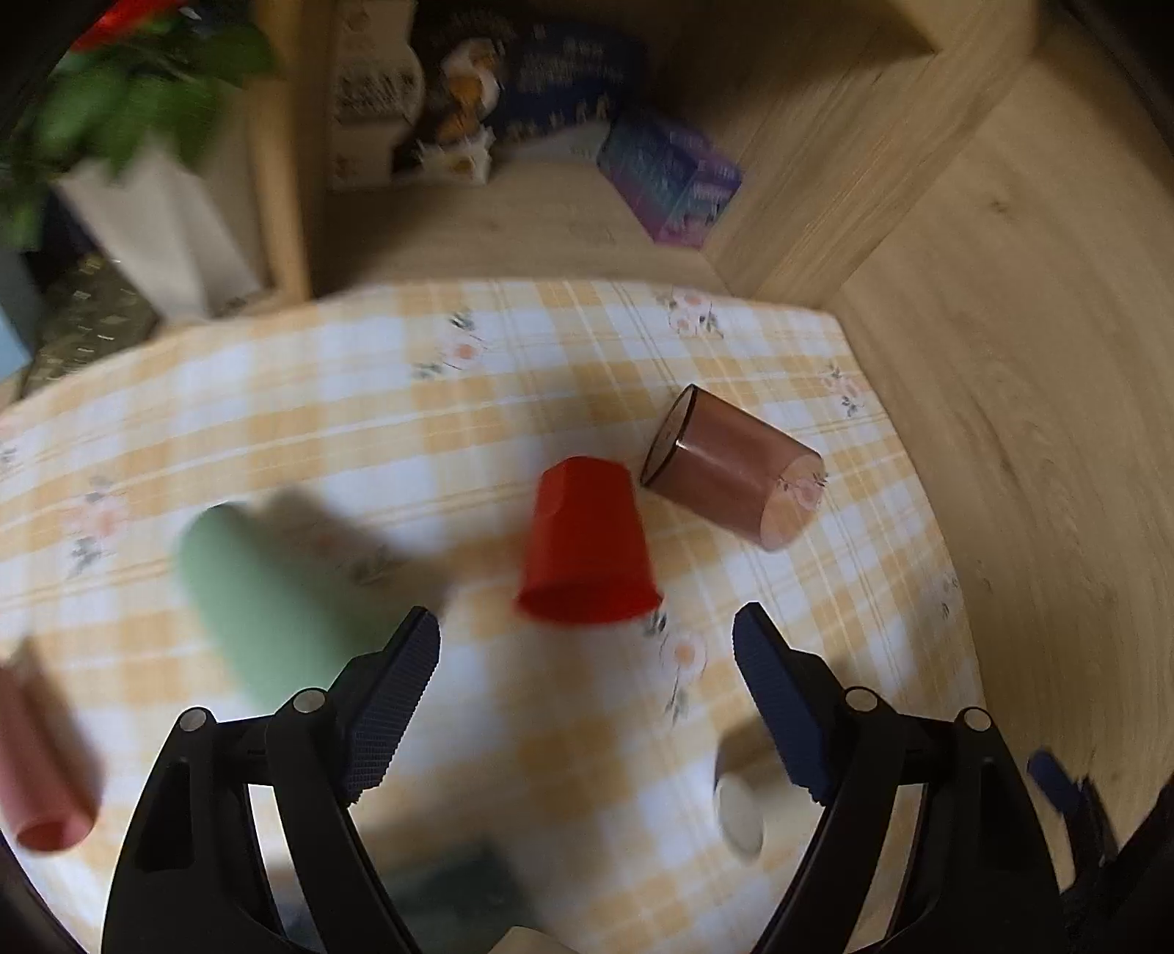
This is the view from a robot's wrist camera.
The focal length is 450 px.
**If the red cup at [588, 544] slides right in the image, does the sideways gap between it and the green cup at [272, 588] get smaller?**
No.

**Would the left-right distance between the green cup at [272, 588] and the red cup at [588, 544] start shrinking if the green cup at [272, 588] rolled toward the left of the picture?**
No.

